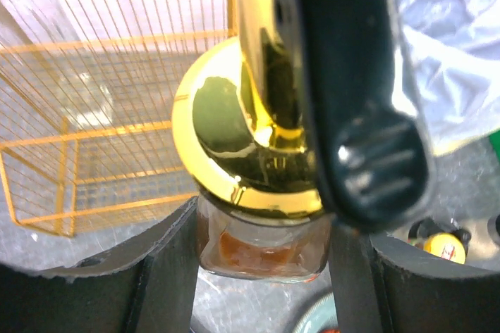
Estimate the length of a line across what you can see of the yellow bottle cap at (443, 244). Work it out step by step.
Physical size: about 3.3 cm
Opposite edges: (427, 239), (464, 251)
Size in pixels = sqrt((464 - 427)^2 + (251 - 239)^2) = 39 px
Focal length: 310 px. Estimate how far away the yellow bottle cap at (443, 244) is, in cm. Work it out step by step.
Distance from the camera = focal length * physical size / size in pixels = 310 * 3.3 / 39 = 26.2 cm
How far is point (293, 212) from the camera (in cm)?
9.5
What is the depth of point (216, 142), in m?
0.094
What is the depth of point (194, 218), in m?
0.120
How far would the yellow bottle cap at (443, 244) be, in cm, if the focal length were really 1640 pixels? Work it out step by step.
Distance from the camera = focal length * physical size / size in pixels = 1640 * 3.3 / 39 = 138.8 cm
